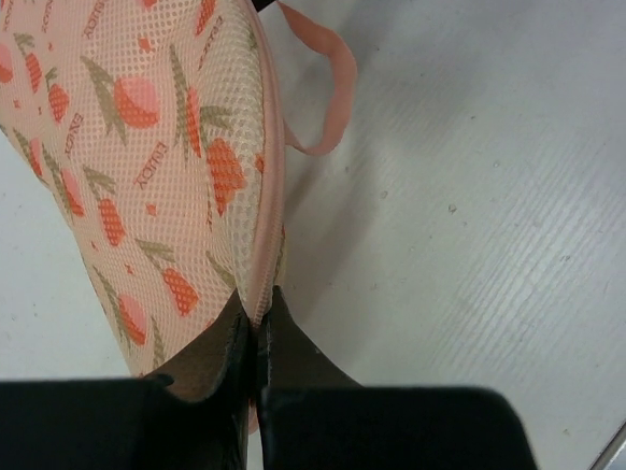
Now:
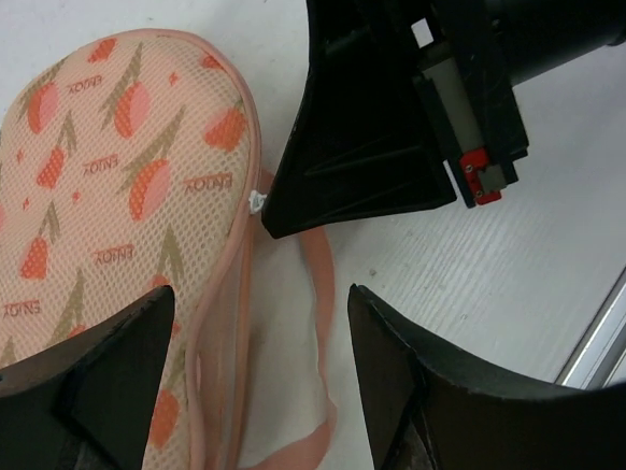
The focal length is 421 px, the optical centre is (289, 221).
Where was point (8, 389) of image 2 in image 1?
on the gripper
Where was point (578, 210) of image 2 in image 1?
out of view
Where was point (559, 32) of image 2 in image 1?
moved
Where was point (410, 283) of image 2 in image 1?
[497, 220]
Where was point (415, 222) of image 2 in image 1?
[503, 151]
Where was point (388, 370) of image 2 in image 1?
on the gripper
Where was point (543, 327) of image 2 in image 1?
out of view
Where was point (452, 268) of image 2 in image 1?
[549, 202]
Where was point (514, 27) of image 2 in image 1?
moved
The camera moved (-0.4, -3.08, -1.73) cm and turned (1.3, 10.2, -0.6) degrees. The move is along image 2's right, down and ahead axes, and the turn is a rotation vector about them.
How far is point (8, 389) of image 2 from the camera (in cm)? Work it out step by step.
Match in image 1: it moves with the camera, so can't triangulate
Depth ≈ 6.3 cm
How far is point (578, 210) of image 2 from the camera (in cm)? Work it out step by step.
Match in image 1: out of view, so can't triangulate
Depth ≈ 24.4 cm
